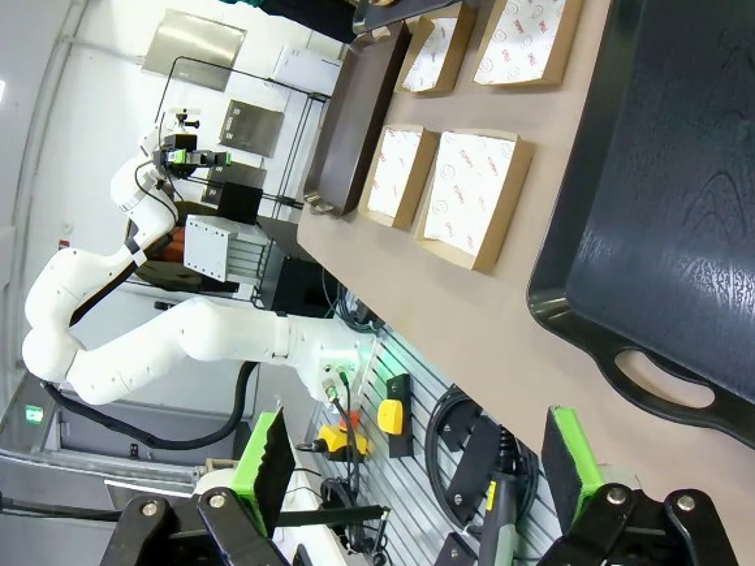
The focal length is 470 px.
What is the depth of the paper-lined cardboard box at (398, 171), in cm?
67.1
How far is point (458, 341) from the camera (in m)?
0.515
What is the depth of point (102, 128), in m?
3.131
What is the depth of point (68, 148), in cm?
302.3
